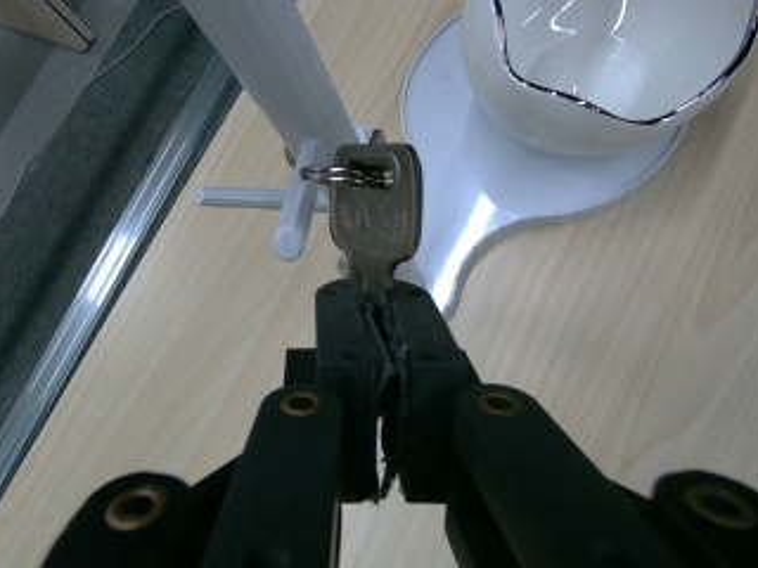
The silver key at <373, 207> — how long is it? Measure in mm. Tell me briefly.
The span of the silver key at <373, 207> along its longest direction is 31 millimeters.
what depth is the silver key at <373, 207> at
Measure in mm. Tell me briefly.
The silver key at <373, 207> is at a depth of 108 millimeters.
